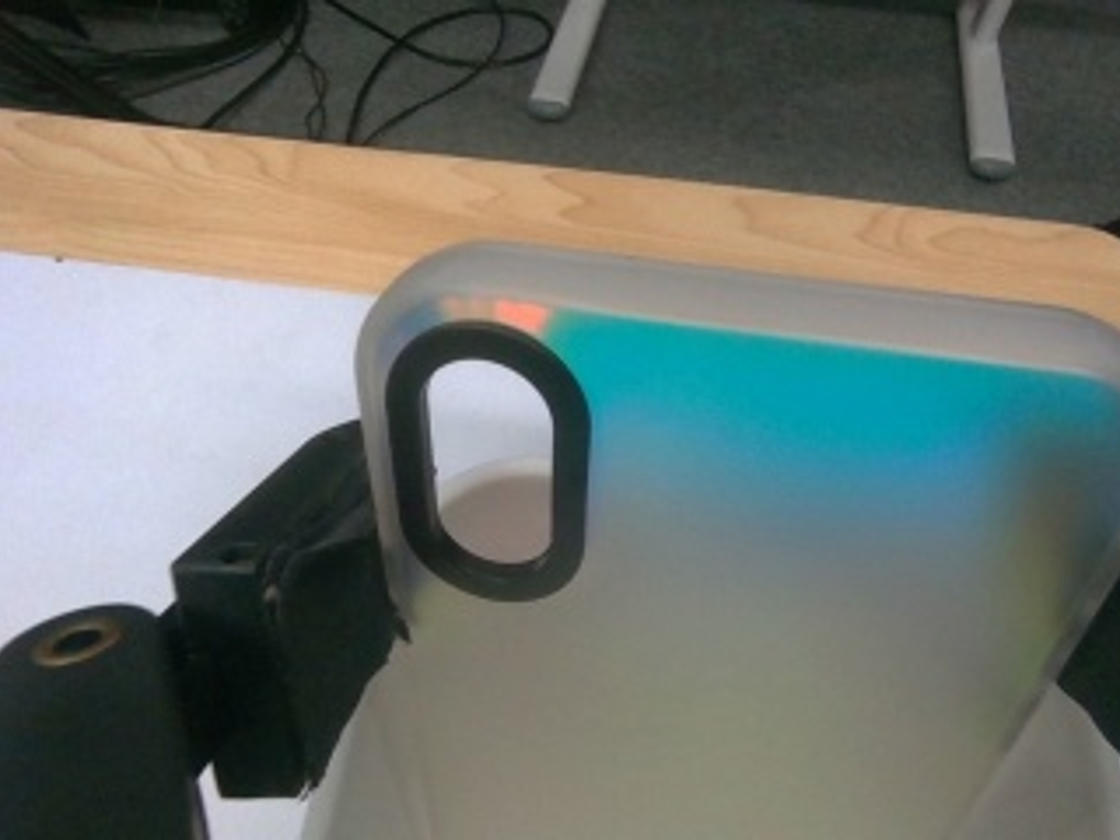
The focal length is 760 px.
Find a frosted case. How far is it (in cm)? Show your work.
Position in the image: (792, 579)
Edges: (382, 538), (1088, 613)
Apparent span = √((1088 − 382)² + (613 − 538)²) = 710 px
Real span ≈ 6.7 cm
Depth = focal length × real span / apparent span = 760 × 6.7 / 710 = 7.2 cm
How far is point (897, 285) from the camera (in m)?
0.290
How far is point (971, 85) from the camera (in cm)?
135.9
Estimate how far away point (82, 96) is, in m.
1.199
